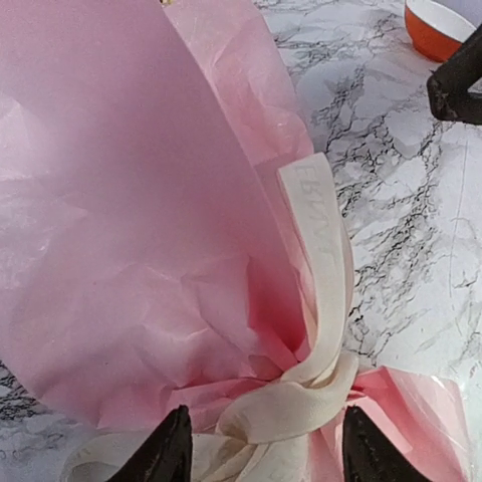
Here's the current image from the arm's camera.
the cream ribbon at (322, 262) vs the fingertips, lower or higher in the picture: Higher.
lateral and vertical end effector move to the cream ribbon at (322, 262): 0.021m to the right, 0.029m up.
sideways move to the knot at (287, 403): 0.008m to the right.
